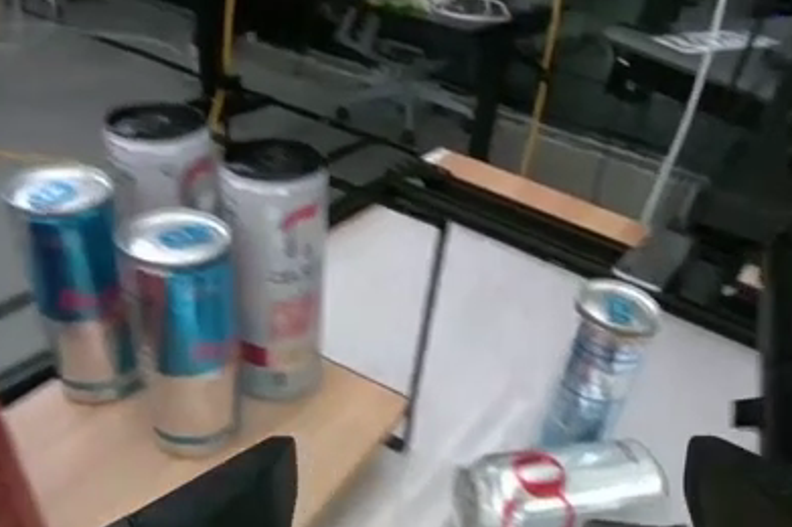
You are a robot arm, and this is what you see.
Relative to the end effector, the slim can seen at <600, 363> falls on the right.
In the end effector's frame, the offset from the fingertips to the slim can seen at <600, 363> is 3.9 inches to the right, 3.7 inches down and 11.3 inches forward.
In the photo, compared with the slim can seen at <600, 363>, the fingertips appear lower.
